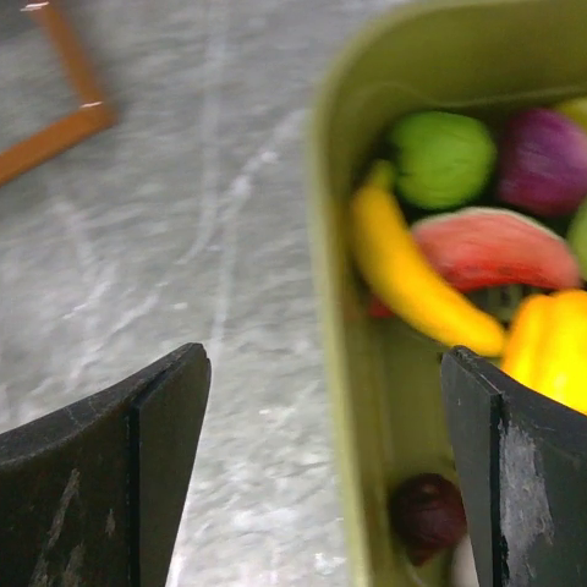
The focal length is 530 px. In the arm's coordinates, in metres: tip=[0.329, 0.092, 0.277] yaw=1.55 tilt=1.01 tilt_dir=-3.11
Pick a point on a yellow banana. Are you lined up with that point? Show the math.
Yellow banana: at (422, 299)
Where the gripper would land if it went straight down: (351, 361)
Offset right in the picture ≈ 0.039 m
Offset up in the picture ≈ 0.040 m
Picture right, in the arm's axes = (cos(yaw), sin(yaw)) = (cos(1.55), sin(1.55)) = (0.021, 1.000)
Picture up, in the arm's axes = (-sin(yaw), cos(yaw)) = (-1.000, 0.021)
Move = offset right × picture right + offset up × picture up = 0.039 × (0.021, 1.000) + 0.040 × (-1.000, 0.021) = (-0.039, 0.040) m
Target = tip + move = (0.329, 0.092) + (-0.039, 0.040) = (0.290, 0.132) m
Length of the move = √((-0.039)² + 0.040²) = 0.056 m
Lined up (within 0.02 m)? 0.056 ≥ 0.02, so no
